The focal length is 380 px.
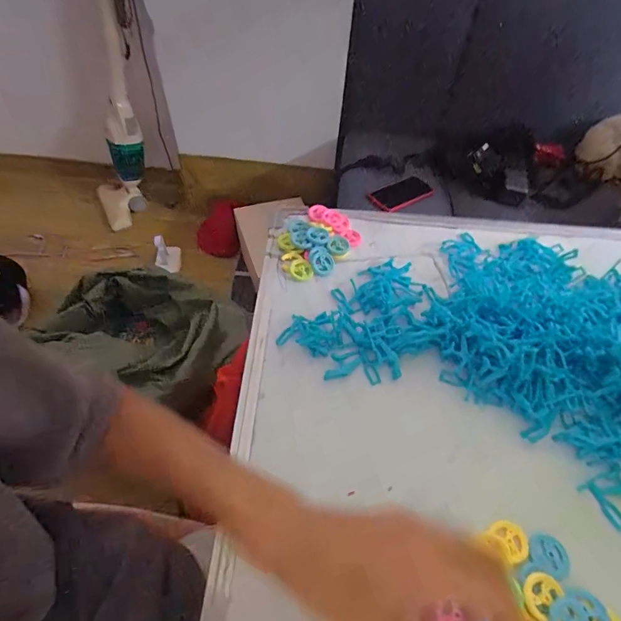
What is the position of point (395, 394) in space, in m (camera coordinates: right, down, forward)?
(0.085, 0.083, 0.377)

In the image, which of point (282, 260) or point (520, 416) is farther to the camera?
point (282, 260)

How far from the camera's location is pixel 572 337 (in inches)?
14.88

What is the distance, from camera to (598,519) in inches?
12.39

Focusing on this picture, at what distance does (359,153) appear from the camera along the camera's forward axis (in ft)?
3.316

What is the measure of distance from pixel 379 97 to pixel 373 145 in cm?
10.9

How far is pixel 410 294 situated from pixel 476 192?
24.35 inches

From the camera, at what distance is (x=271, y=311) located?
1.410 feet

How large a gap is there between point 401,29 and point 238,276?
72.6cm

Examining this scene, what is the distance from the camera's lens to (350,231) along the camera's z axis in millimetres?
515

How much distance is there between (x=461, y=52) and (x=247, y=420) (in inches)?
36.22

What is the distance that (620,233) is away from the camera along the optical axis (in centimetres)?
54.9

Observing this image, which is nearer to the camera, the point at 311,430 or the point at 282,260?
the point at 311,430

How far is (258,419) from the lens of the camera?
0.357 metres

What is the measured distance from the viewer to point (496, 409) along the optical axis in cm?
36.5

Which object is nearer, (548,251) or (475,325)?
(475,325)

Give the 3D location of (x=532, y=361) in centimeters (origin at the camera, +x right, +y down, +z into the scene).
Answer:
(20.9, 4.8, 35.6)

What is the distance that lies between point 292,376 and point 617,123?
1075mm

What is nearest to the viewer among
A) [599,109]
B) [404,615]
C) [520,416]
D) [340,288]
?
[404,615]

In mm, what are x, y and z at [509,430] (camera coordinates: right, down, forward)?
(188, 113, 358)

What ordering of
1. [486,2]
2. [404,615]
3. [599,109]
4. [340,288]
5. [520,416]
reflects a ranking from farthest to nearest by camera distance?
1. [599,109]
2. [486,2]
3. [340,288]
4. [520,416]
5. [404,615]

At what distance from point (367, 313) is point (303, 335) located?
8.3cm

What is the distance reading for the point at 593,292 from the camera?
0.430 m
